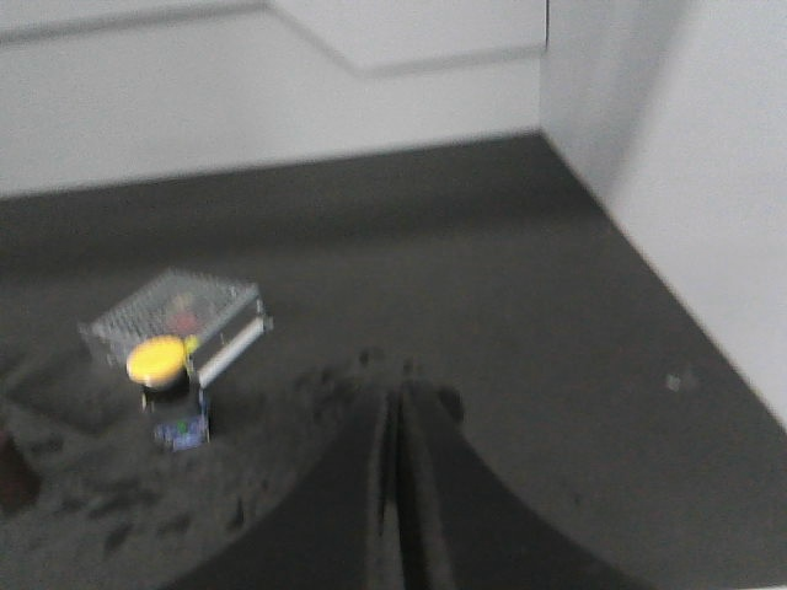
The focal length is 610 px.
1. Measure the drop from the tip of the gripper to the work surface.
229 mm
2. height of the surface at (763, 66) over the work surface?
205 mm
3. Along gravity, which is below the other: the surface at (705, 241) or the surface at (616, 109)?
the surface at (705, 241)
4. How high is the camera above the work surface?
317 mm
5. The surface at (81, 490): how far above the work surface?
0 mm
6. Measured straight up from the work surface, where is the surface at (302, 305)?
0 mm
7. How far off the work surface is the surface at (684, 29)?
209 mm
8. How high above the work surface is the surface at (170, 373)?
67 mm
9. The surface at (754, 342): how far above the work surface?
31 mm
